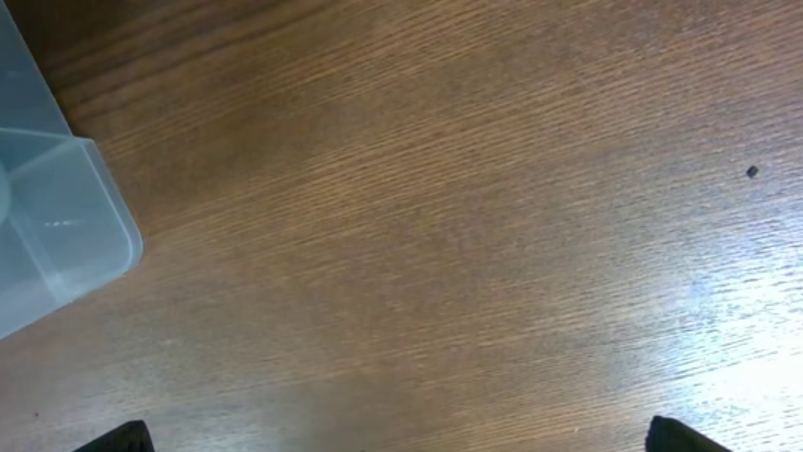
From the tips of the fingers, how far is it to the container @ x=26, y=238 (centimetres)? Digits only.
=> 29.7
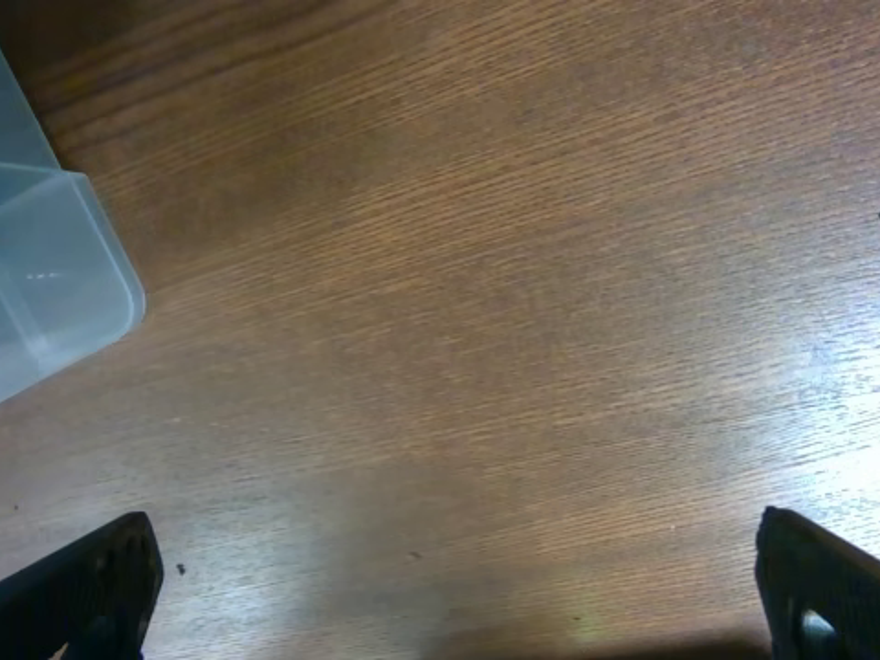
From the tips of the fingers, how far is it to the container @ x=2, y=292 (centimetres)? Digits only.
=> 29.8
